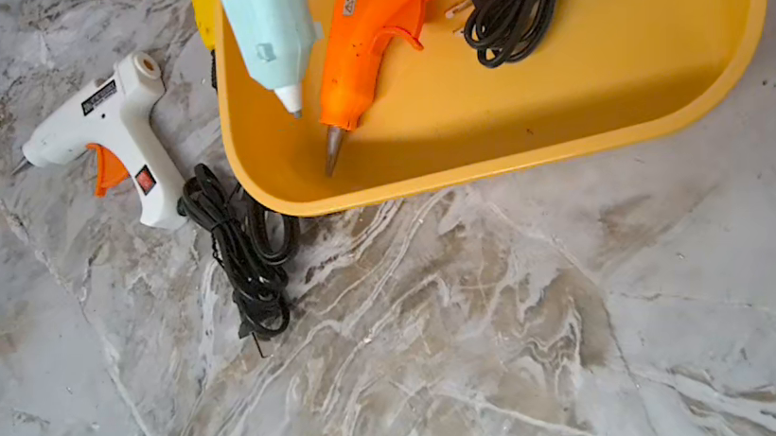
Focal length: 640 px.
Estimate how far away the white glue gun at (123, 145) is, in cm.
38.4
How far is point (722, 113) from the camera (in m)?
0.288
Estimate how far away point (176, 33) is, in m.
0.409
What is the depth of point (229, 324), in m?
0.366
